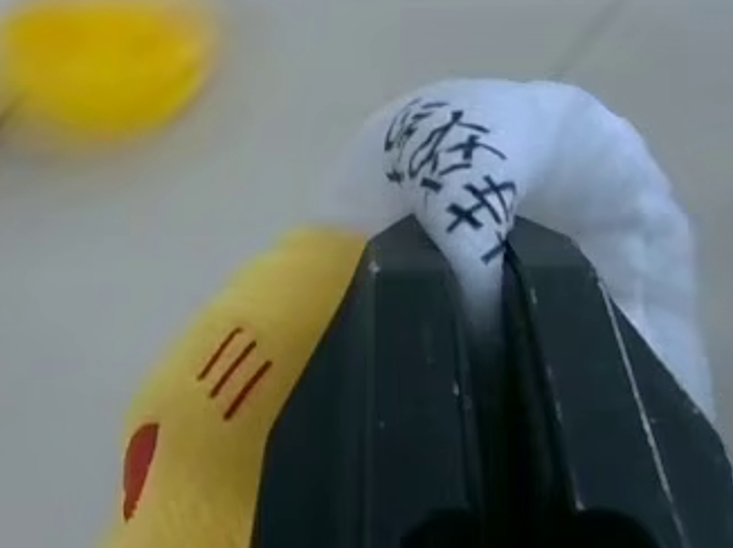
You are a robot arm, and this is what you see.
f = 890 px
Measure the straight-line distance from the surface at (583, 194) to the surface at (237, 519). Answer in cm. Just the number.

5.4

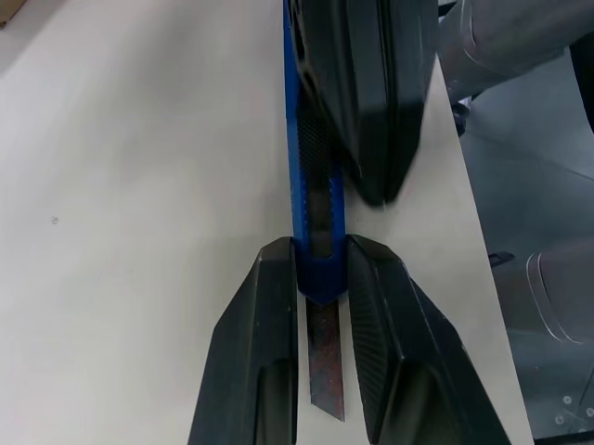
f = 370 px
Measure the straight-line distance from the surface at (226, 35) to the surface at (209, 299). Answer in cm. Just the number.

9.2

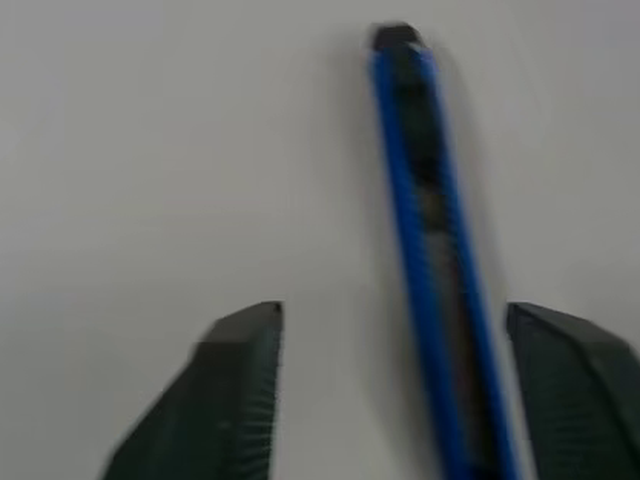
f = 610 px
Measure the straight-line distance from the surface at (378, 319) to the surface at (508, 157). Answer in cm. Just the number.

4.8

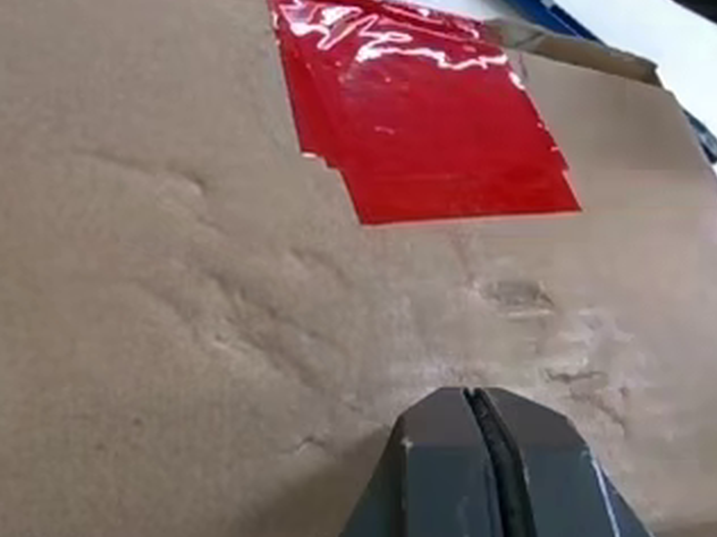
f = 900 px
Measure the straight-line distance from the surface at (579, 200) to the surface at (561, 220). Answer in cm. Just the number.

0.8

